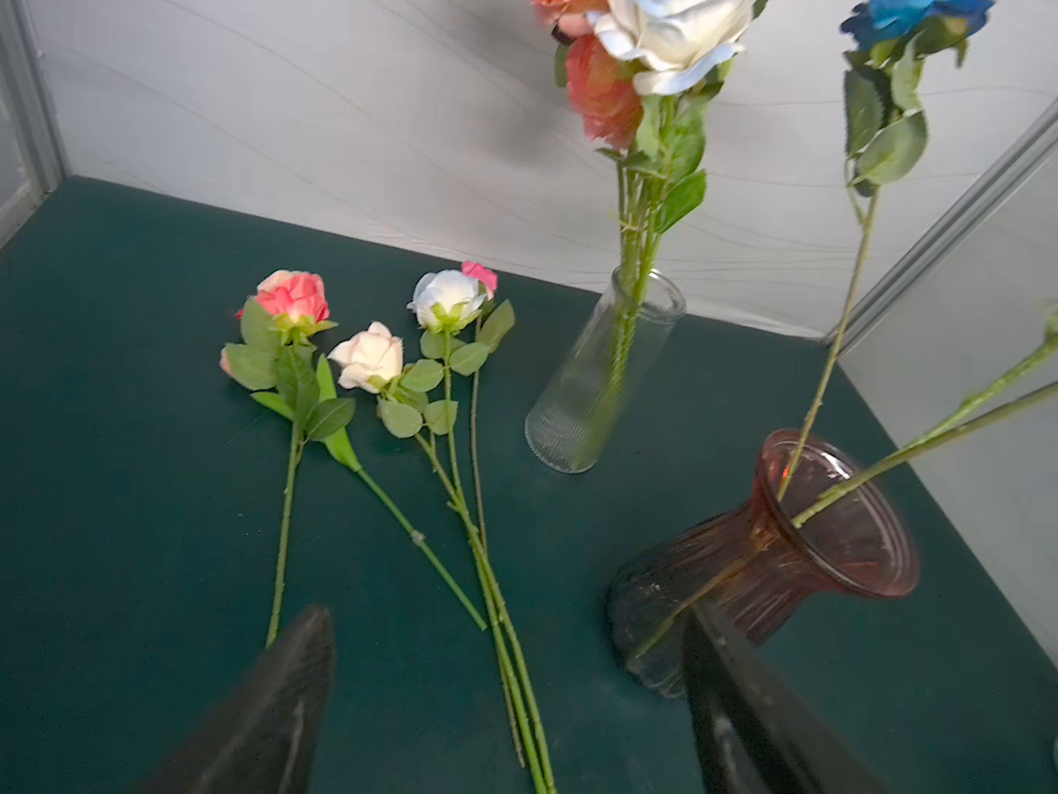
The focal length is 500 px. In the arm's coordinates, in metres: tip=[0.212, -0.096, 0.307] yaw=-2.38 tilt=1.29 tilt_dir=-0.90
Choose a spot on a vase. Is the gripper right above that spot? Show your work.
Vase: pixel (751, 564)
Where the gripper would land: below the picture
Gap right in the picture ≈ 0.195 m
Gap up in the picture ≈ 0.100 m
Picture right, in the arm's axes = (cos(yaw), sin(yaw)) = (cos(-2.38), sin(-2.38)) = (-0.724, -0.690)
Picture up, in the arm's axes = (-sin(yaw), cos(yaw)) = (0.690, -0.724)
Move = gap right × picture right + gap up × picture up = 0.195 × (-0.724, -0.690) + 0.100 × (0.690, -0.724) = (-0.072, -0.207) m
Goal = tip + move = (0.212, -0.096) + (-0.072, -0.207) = (0.140, -0.303) m
Distance to move = √((-0.072)² + (-0.207)²) = 0.219 m
Lined up (within 0.02 m)? 0.219 ≥ 0.02, so no
